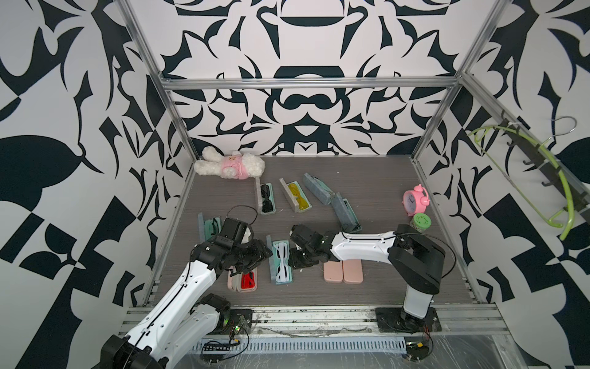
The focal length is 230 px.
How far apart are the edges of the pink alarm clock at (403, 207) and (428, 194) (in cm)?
12.4
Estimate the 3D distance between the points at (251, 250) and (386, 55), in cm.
85.1
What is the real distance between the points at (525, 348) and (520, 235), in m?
0.339
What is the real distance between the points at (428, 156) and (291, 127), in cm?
71.8
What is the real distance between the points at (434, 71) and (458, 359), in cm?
99.9
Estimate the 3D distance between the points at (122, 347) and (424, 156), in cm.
133.4
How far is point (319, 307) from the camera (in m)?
0.786
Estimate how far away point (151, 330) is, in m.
0.419
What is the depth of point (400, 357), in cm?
69.6
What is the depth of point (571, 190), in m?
0.540
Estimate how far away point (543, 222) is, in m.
0.580
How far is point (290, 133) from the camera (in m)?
1.158
